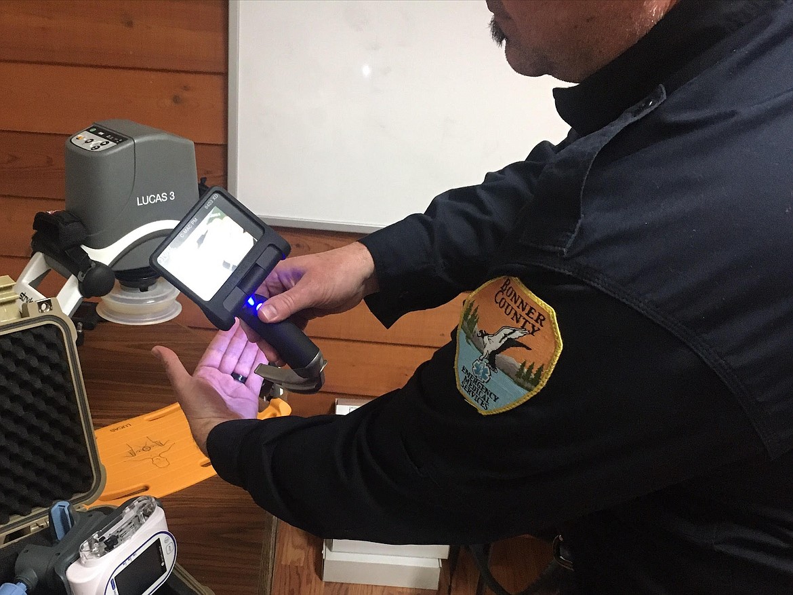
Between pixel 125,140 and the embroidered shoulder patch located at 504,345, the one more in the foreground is the embroidered shoulder patch located at 504,345.
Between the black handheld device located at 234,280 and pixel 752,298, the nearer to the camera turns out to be pixel 752,298.
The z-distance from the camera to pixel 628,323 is 54 centimetres.
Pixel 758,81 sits 55 centimetres from the camera.
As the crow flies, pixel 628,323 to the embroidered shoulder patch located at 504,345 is 9 centimetres.
